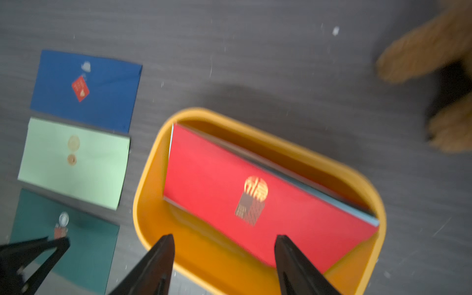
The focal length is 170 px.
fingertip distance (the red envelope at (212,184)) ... 0.096 metres.
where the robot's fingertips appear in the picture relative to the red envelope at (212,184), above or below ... Below.
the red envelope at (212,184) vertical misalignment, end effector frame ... Down: 0.031 metres.
